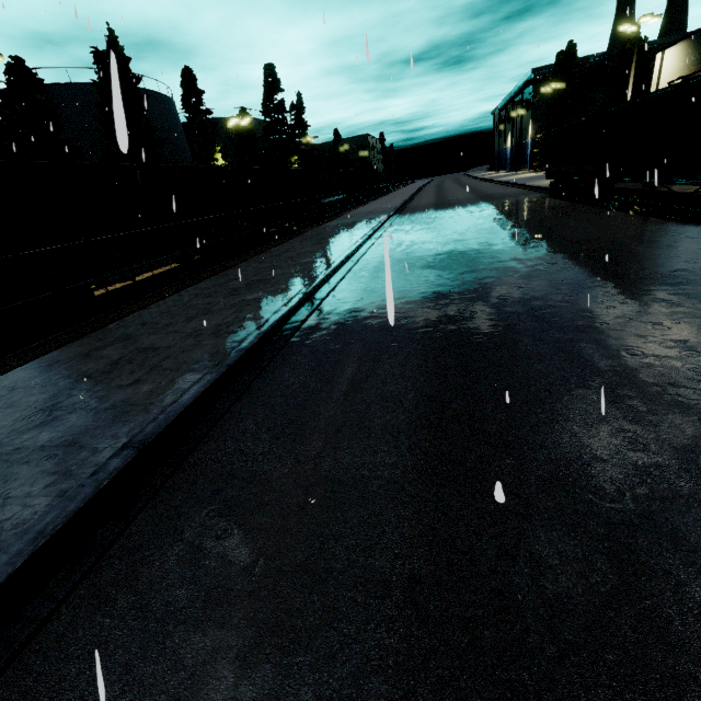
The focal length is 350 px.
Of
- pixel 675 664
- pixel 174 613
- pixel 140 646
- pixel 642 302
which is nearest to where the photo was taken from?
pixel 675 664

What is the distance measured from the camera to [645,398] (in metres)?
3.91

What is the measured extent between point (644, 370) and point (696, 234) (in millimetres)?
8379

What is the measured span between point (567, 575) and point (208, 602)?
2.58 meters

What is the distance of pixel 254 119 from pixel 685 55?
4803 centimetres

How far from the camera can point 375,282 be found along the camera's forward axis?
10312 mm

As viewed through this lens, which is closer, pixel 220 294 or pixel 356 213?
pixel 220 294

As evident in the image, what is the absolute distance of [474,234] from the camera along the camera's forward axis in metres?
14.7

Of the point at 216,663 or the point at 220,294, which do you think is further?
the point at 220,294

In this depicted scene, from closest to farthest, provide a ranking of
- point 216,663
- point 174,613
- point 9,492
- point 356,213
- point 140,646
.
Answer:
point 216,663 < point 140,646 < point 174,613 < point 9,492 < point 356,213

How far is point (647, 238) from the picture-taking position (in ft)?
32.7

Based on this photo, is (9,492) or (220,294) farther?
(220,294)

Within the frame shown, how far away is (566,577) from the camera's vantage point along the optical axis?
2395mm

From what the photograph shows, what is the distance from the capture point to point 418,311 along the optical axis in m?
7.51

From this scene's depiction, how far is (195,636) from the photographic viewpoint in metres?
2.42

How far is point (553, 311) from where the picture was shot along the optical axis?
6.41 m

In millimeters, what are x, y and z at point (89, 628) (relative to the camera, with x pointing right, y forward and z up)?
(-1932, 2592, -2053)

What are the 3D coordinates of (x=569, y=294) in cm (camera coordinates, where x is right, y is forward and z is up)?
(441, 707, 114)

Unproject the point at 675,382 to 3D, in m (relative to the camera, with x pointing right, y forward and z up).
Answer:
(3.76, 4.06, -0.37)

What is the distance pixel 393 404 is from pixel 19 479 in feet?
14.4

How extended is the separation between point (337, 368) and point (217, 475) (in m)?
2.49

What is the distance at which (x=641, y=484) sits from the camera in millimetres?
2945

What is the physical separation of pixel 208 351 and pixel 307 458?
3690 millimetres
